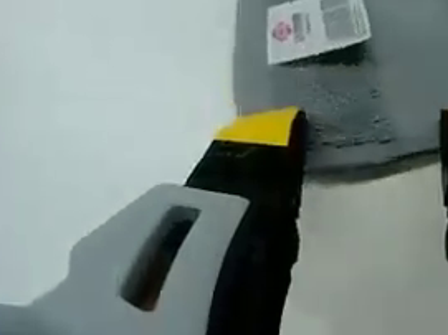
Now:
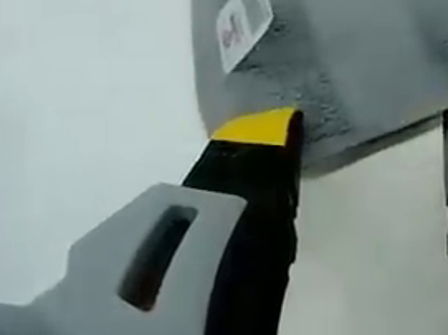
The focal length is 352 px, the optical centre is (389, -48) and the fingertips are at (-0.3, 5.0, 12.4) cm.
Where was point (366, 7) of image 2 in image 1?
[422, 27]
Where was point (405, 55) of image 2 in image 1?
out of view
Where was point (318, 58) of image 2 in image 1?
[372, 69]
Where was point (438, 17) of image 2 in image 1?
out of view
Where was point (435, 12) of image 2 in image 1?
out of view
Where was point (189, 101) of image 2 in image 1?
[222, 91]
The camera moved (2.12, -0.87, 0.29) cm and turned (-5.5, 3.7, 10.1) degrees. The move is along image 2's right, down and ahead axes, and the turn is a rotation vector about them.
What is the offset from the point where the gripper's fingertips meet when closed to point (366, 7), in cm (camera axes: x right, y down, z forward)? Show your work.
Match in image 1: (422, 27)
Lens distortion: small
Corrected for the turn = (422, 27) rotated by (5.5, -3.7, -10.1) degrees = (408, -13)
Parallax in x = 408 - 366 = 42 px
Pixels from centre = 408 - 389 = 19 px
Depth = (focal length × move right - pixels from centre × move ahead) / parallax = (352 × 2.12 - 19 × 0.29) / 42 = (746.24 - 5.51) / 42 = 740.73 / 42 = 17.6 cm
Right of the camera = (x - centre x) × depth / focal length = (366 - 389) × 17.6 / 352 = -1.2 cm
Down from the camera = (y - centre y) × depth / focal length = (7 - (-48)) × 17.6 / 352 = 2.8 cm
From the fingertips = (right, down, depth) - fingertips = (-1.2, 2.8, 17.6) - (-0.3, 5.0, 12.4) = (-0.9, -2.2, 5.2) cm
Between the fingers? no
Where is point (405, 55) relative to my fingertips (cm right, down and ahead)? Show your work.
Match in image 1: out of view, so can't triangulate
Estimated depth ≈ 15.8 cm
Right of the camera ≈ 0.7 cm
Down from the camera ≈ 4.8 cm
From the fingertips = (right, down, depth) - fingertips = (0.7, 4.8, 15.8) - (-0.3, 5.0, 12.4) = (1.0, -0.2, 3.4) cm
Between the fingers? no
